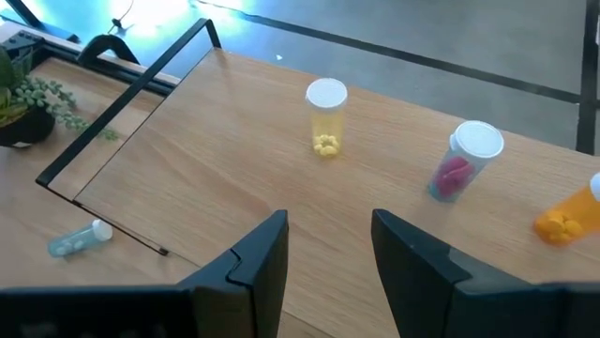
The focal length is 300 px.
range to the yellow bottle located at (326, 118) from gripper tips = 10.6 cm
